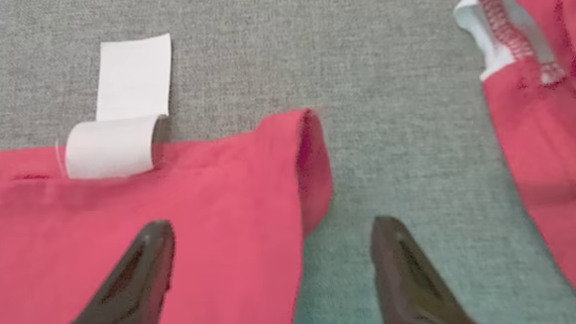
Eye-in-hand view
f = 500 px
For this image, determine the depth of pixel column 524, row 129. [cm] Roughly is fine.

14cm

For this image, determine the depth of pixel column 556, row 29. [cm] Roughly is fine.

14cm

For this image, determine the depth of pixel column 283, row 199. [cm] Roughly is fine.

13cm

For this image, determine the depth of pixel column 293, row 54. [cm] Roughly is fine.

17cm

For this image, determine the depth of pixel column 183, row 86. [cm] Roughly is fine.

16cm

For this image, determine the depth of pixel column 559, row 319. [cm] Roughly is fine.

13cm

